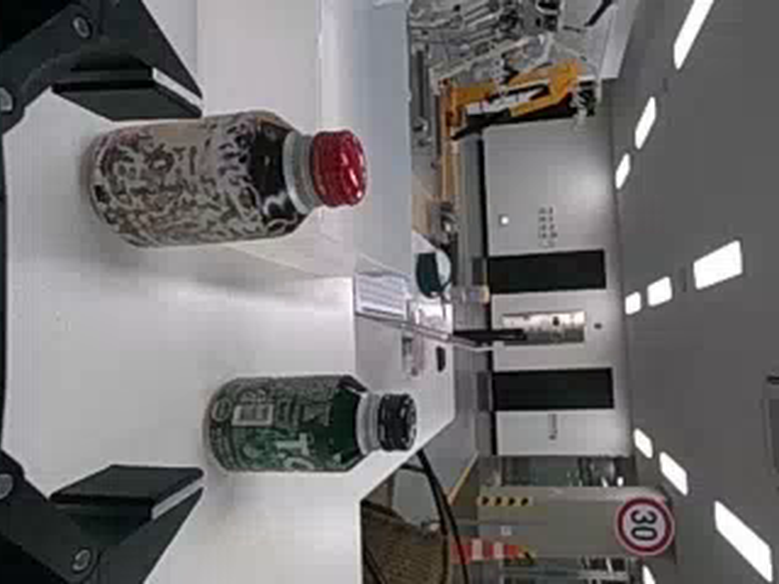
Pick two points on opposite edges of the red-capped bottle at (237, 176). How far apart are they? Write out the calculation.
Physical span ≈ 12.9 cm
Edge pixels: (89, 193), (363, 163)
Span in the image = √((363 - 89)² + (193 - 163)²) = 276 px
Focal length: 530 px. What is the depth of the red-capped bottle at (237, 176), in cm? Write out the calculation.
Depth = focal length · physical span / span in the image = 530 · 12.9 / 276 = 24.8 cm
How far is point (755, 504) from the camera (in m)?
3.804
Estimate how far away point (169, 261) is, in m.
0.307
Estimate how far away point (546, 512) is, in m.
5.953
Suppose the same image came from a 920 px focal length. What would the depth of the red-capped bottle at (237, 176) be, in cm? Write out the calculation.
Depth = focal length · physical span / span in the image = 920 · 12.9 / 276 = 43.0 cm
